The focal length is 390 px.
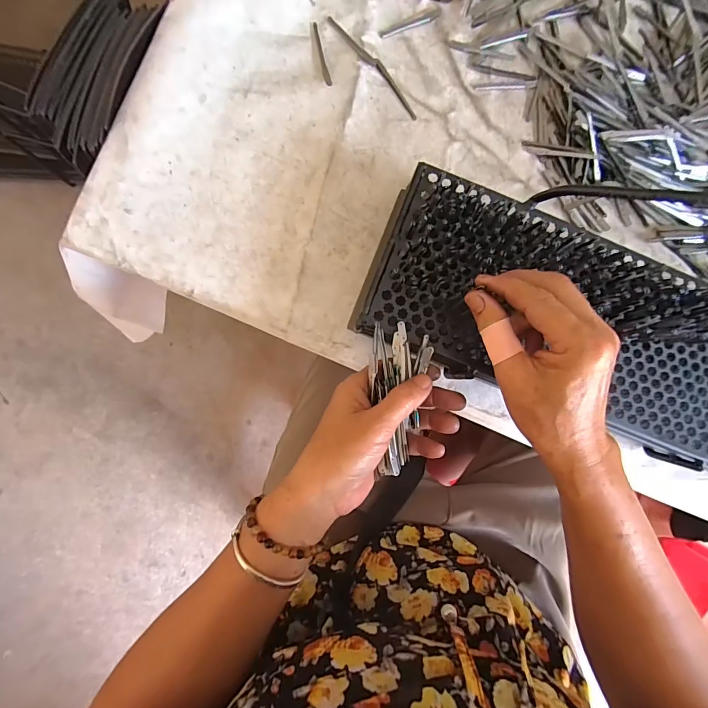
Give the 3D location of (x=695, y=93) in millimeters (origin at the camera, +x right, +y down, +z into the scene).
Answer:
(354, -270, 401)

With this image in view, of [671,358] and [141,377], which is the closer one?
[671,358]

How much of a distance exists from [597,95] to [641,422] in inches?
12.70

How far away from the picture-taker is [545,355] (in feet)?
0.780

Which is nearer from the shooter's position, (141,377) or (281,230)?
(281,230)

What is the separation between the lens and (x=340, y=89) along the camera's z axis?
0.374 metres

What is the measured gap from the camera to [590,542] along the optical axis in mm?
255

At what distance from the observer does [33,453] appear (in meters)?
0.897

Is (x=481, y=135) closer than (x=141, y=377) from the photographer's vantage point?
Yes

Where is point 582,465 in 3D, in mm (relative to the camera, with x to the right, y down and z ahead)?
(144, 70, 243)

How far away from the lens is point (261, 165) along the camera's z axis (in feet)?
1.206

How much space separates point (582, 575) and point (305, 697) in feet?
0.654

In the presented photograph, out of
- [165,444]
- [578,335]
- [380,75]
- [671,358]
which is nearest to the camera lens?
[578,335]

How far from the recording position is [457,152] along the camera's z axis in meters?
0.381

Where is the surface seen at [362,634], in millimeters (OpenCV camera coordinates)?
(6, 182, 251)

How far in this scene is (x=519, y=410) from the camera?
24.9 centimetres

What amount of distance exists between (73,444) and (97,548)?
248mm

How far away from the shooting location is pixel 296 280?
359 mm

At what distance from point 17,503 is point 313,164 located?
1.040 meters

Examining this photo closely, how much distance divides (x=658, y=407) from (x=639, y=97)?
321mm

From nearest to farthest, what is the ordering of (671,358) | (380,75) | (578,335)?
(578,335) → (671,358) → (380,75)

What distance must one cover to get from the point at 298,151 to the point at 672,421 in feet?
1.327

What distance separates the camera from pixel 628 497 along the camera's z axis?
250 mm
